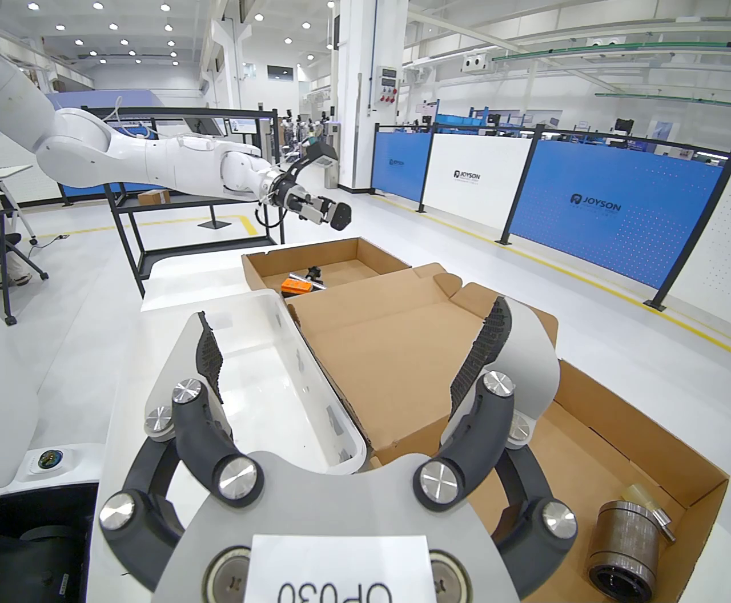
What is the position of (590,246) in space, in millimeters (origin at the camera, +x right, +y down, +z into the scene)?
(2266, -480, 2369)

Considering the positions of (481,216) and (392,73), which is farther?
(392,73)

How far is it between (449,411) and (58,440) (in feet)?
4.767

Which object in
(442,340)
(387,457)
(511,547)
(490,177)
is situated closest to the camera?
(511,547)

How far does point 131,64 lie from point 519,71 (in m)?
7.330

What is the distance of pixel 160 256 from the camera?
4.908 ft

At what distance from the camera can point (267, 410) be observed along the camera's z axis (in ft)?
1.192

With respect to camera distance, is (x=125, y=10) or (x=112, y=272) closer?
(x=112, y=272)

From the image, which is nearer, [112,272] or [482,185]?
[112,272]

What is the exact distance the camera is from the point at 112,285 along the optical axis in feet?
6.623

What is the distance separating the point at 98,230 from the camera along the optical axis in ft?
9.796

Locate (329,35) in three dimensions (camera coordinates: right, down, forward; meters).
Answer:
(-0.234, -4.717, 4.676)

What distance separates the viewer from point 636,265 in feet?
6.850

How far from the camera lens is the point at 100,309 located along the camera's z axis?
175.8 centimetres

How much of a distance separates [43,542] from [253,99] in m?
6.928

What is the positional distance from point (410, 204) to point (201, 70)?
518.8 cm

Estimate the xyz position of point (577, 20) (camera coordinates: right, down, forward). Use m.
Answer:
(3.438, -4.076, 3.431)

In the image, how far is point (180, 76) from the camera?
553.5 cm

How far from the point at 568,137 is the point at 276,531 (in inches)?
148.87

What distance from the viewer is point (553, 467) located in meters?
0.309

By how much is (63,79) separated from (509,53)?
8.236m

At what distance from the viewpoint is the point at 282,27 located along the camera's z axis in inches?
201.83

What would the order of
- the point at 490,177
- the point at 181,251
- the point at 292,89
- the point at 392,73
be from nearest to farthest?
the point at 181,251
the point at 490,177
the point at 392,73
the point at 292,89
